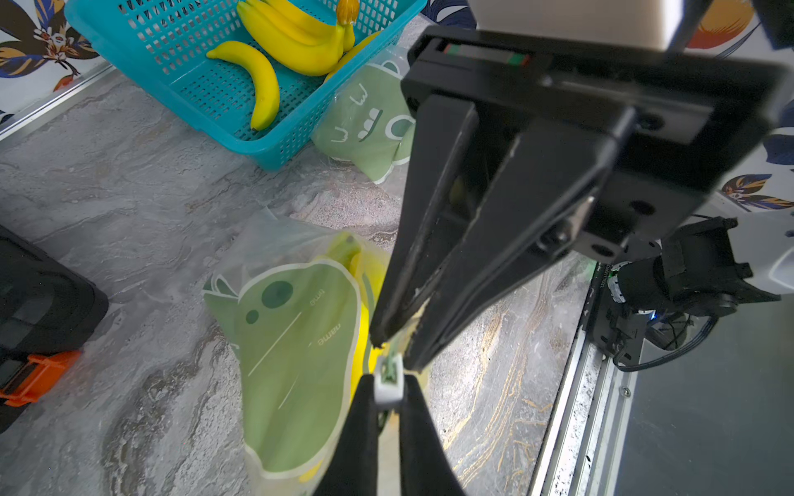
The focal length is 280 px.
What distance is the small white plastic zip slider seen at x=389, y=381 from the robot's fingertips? The small white plastic zip slider seen at x=389, y=381 sits 0.011 metres from the gripper's fingertips.
